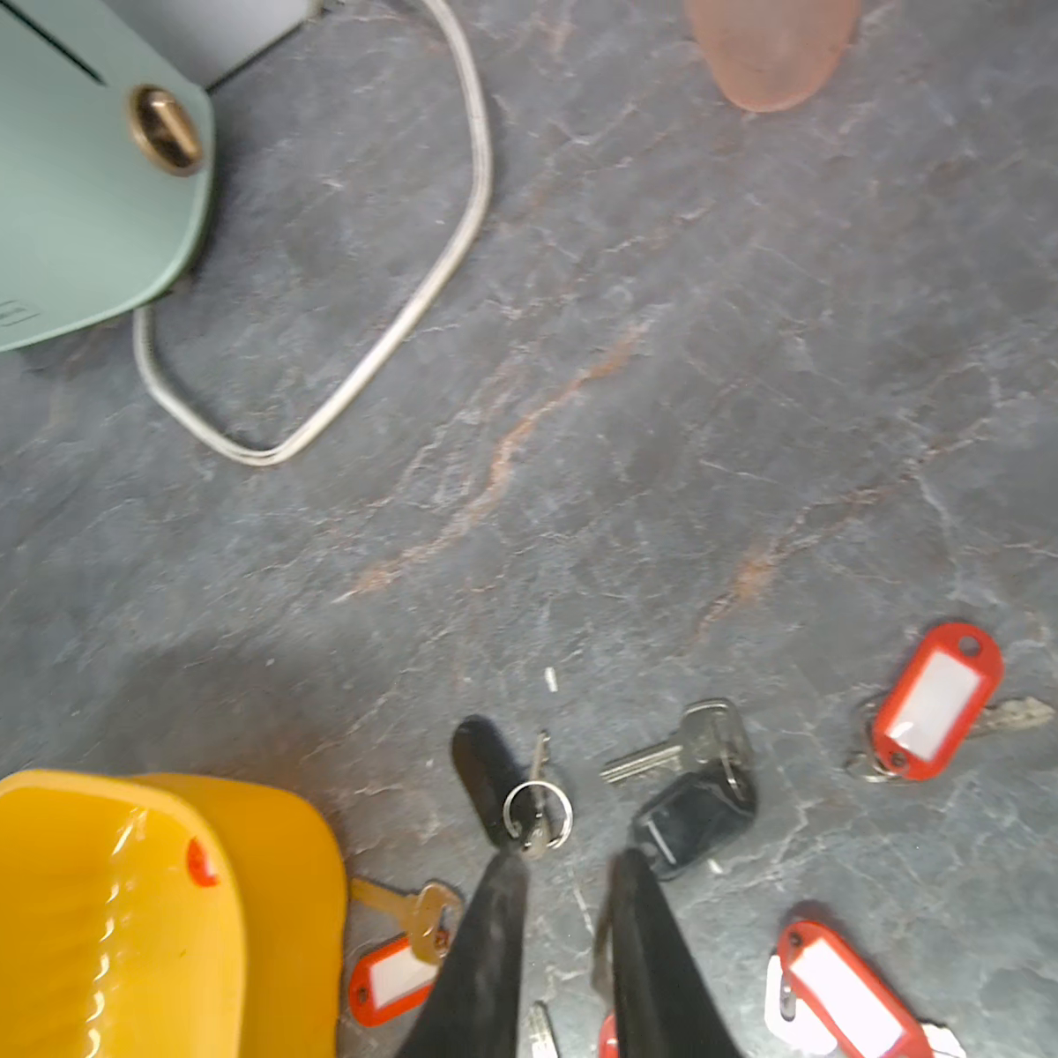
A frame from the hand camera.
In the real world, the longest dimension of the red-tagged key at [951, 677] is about 2 inches.
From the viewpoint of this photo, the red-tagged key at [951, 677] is 7 inches away.
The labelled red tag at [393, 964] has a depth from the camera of 9 inches.
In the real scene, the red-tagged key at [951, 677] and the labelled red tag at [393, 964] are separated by 9 inches, point to point.
